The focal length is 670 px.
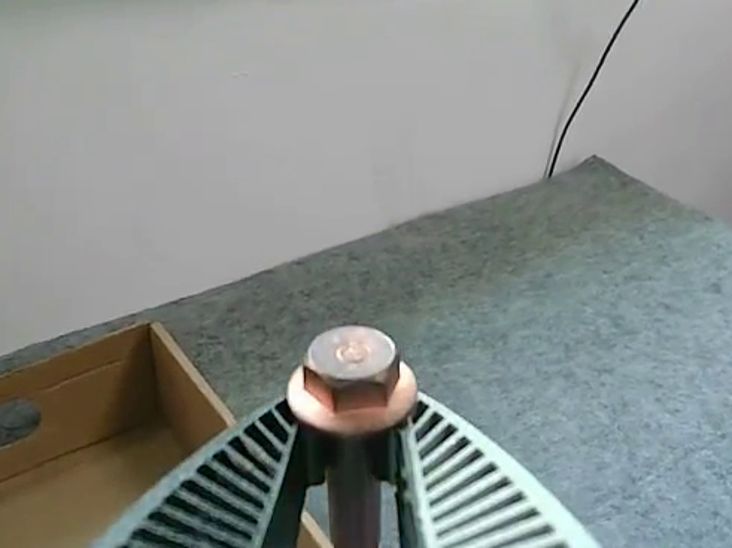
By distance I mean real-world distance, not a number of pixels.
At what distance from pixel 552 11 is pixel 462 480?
582 mm

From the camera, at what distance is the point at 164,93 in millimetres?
418

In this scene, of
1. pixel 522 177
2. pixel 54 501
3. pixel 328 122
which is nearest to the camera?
pixel 54 501

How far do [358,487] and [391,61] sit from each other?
449 millimetres

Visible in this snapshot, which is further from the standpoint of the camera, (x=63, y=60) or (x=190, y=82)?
(x=190, y=82)

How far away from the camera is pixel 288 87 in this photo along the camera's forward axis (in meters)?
0.470

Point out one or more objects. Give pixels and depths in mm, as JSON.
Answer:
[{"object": "copper bolt", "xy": [352, 376], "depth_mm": 105}]

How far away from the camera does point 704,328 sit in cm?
48.9

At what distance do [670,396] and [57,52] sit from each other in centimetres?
41.3

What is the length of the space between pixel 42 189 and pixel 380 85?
25.2 centimetres

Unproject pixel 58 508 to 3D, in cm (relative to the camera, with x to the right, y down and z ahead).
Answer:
(-15.6, 11.9, 34.0)

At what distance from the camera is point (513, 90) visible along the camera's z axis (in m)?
0.612

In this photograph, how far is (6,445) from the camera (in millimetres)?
349

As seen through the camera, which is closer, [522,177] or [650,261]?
[650,261]

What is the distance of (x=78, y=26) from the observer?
371mm

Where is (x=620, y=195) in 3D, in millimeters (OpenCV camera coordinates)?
(259, -79, 687)

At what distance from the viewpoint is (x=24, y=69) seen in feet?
1.198

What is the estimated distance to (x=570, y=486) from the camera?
0.360 metres
